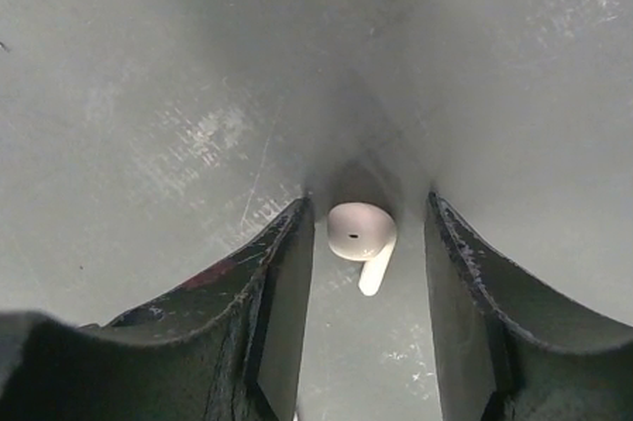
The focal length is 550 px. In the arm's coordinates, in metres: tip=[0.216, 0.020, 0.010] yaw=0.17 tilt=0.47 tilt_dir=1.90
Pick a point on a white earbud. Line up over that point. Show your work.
White earbud: at (360, 227)
Spot straight below the gripper: (369, 208)
Gap right in the image ≈ -0.002 m
Gap up in the image ≈ -0.003 m
Image right, in the arm's axes = (cos(yaw), sin(yaw)) = (cos(0.17), sin(0.17)) = (0.986, 0.169)
Image up, in the arm's axes = (-sin(yaw), cos(yaw)) = (-0.169, 0.986)
Move = gap right · image right + gap up · image up = -0.002 · (0.986, 0.169) + (-0.003) · (-0.169, 0.986) = (-0.001, -0.003) m
Target = tip + move = (0.216, 0.020) + (-0.001, -0.003) = (0.215, 0.017) m
Distance to move = √((-0.001)² + (-0.003)²) = 0.003 m
Already lined up (within 0.02 m)? 0.003 < 0.02, so yes
